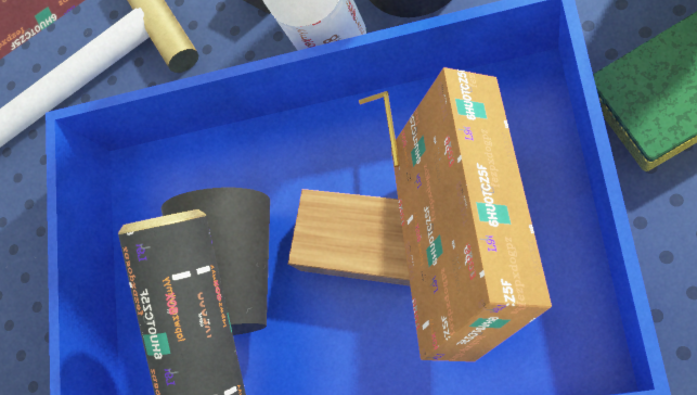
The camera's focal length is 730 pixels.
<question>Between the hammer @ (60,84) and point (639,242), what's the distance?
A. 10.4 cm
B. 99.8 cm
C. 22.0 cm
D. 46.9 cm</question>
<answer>D.</answer>
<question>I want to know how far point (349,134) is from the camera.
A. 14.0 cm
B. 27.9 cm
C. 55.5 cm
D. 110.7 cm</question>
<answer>C.</answer>
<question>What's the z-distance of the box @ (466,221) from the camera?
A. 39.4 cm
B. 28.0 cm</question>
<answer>A.</answer>
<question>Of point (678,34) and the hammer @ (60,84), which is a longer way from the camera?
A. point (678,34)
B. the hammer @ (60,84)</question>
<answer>B.</answer>
